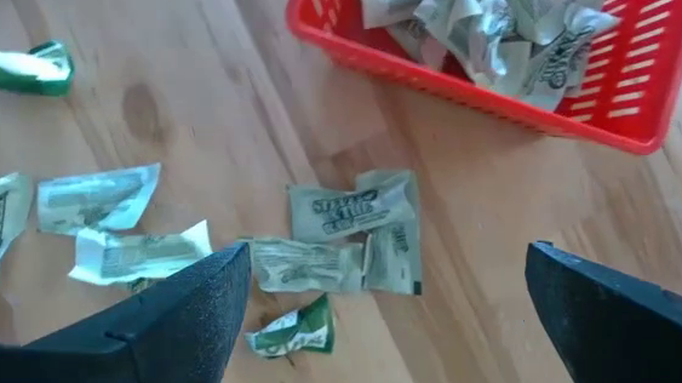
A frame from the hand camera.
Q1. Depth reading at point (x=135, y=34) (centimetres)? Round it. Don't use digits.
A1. Twenty centimetres.

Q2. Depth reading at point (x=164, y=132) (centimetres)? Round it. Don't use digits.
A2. Twenty centimetres.

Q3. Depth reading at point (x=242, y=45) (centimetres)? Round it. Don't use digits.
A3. Twenty centimetres.

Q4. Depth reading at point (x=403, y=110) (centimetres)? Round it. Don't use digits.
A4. Twenty centimetres.

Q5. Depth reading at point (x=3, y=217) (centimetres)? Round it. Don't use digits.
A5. Nineteen centimetres.

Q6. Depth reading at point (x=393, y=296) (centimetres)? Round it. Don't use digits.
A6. Twenty centimetres.

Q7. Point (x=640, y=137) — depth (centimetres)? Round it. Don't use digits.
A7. Fifteen centimetres.

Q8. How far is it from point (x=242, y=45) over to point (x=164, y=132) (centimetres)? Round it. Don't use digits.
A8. Six centimetres.

